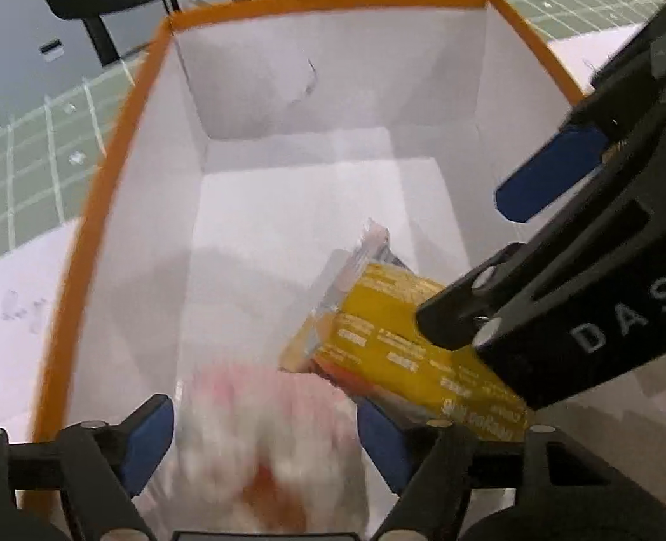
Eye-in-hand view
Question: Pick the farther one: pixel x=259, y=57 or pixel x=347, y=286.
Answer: It's pixel x=259, y=57.

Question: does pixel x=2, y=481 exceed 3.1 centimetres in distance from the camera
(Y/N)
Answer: Y

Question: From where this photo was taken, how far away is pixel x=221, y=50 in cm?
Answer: It's roughly 28 centimetres from the lens.

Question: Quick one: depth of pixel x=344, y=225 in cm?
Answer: The depth is 29 centimetres.

